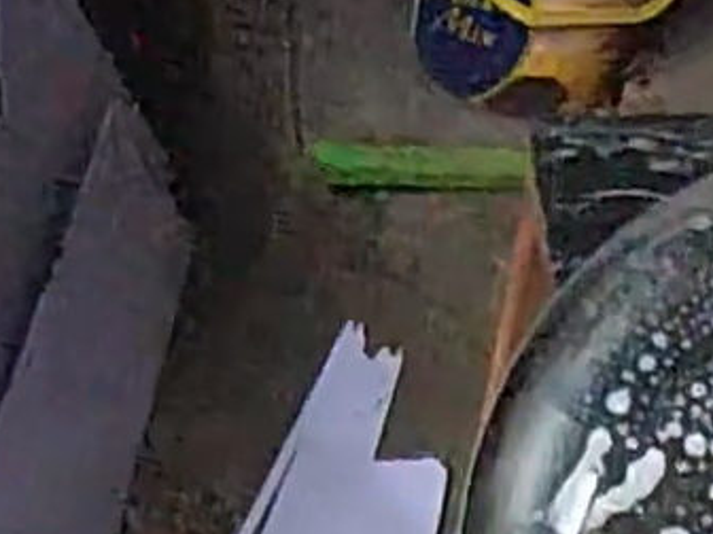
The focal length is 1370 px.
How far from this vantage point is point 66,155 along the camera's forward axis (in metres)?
1.04

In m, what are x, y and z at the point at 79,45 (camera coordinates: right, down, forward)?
(-0.214, -0.172, 1.065)

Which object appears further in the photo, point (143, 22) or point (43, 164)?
point (143, 22)

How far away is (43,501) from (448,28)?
47.9 cm

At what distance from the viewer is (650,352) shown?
46.5 centimetres

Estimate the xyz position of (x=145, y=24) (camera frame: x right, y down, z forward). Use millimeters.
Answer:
(-179, -206, 1167)

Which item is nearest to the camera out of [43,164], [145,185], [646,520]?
[646,520]

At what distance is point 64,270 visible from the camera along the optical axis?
102.3 cm

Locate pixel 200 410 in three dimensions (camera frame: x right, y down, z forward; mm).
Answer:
(-132, 122, 1184)

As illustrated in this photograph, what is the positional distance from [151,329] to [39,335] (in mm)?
168

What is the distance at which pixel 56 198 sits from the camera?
3.343ft

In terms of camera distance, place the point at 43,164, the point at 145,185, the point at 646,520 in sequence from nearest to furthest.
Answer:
the point at 646,520 → the point at 43,164 → the point at 145,185

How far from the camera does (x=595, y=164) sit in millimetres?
522

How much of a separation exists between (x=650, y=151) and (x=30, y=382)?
1.857ft

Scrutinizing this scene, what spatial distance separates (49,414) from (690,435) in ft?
2.07

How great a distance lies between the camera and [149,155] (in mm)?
1143

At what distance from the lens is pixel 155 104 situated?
1179mm

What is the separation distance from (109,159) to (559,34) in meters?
0.36

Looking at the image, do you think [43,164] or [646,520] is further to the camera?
[43,164]

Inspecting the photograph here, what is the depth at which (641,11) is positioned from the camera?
1.04 meters

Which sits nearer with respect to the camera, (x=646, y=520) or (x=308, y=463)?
(x=646, y=520)

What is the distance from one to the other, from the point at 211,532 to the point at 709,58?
23.39 inches

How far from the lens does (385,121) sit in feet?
3.95
